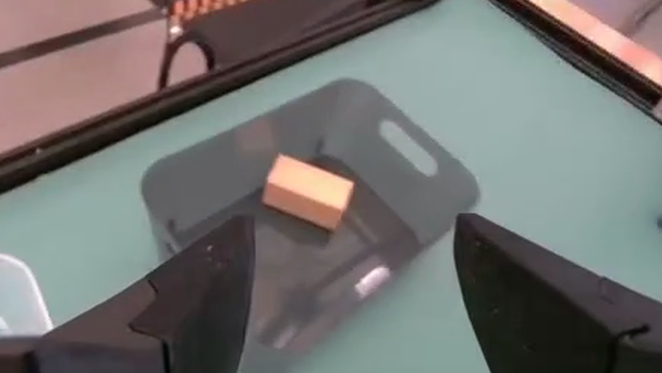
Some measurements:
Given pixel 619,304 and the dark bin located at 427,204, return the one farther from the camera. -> The dark bin located at 427,204, by depth.
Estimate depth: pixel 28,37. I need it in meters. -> I'd estimate 1.614 meters.
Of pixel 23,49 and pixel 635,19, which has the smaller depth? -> I'd say pixel 23,49.
